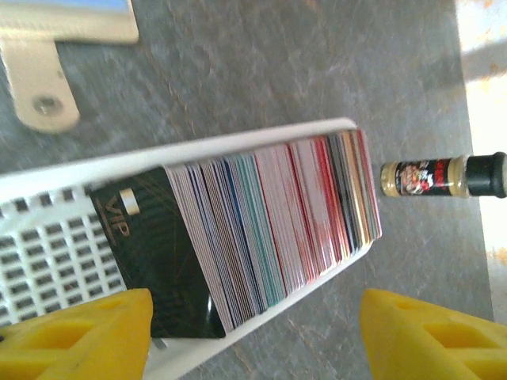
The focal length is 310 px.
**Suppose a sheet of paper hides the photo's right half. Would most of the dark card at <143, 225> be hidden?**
No.

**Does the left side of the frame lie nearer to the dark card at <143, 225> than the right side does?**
Yes.

